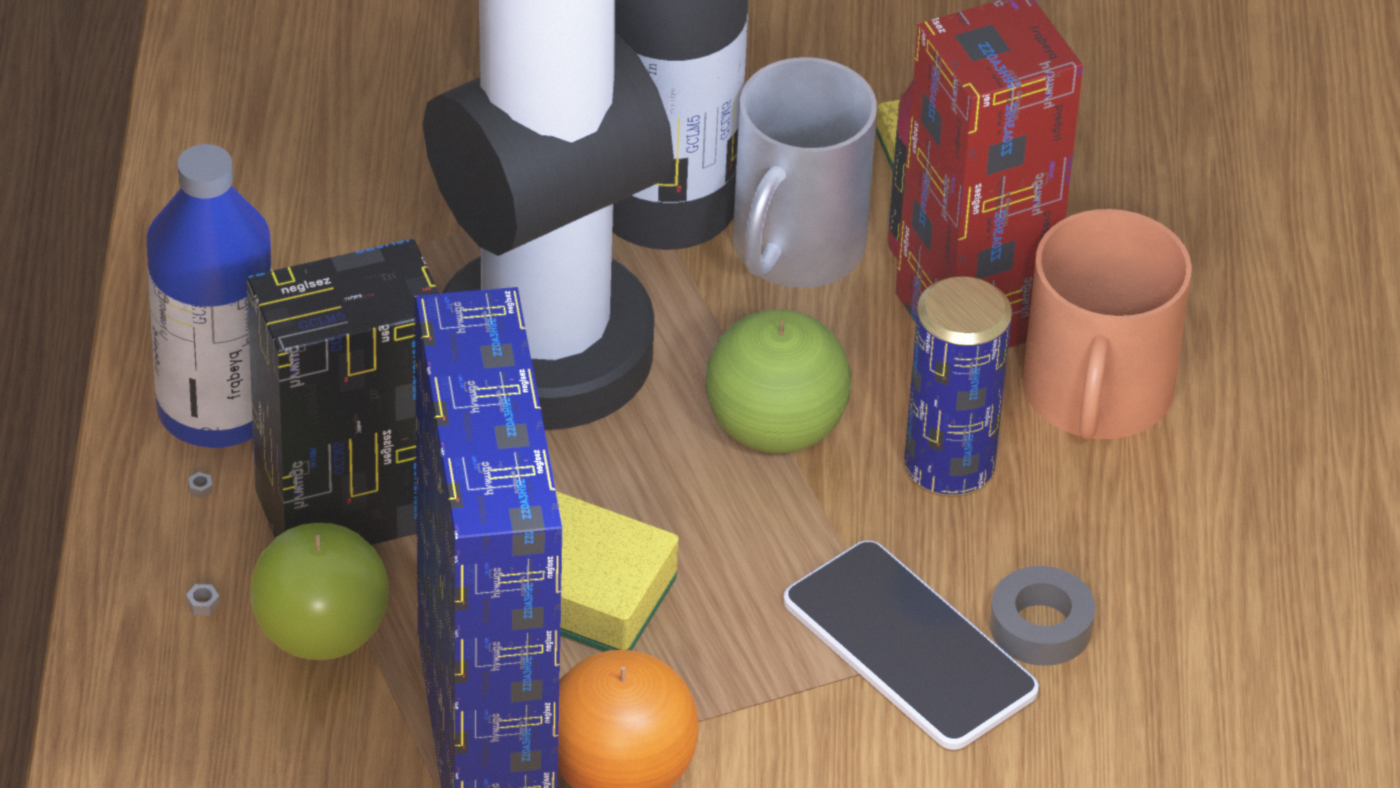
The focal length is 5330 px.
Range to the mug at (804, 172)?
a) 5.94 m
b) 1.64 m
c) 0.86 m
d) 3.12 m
d
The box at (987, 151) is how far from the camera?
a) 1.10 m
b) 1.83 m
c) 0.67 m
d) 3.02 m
d
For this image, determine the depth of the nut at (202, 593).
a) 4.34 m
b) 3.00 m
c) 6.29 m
b
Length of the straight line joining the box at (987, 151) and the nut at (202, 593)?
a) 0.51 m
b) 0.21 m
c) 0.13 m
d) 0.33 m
a
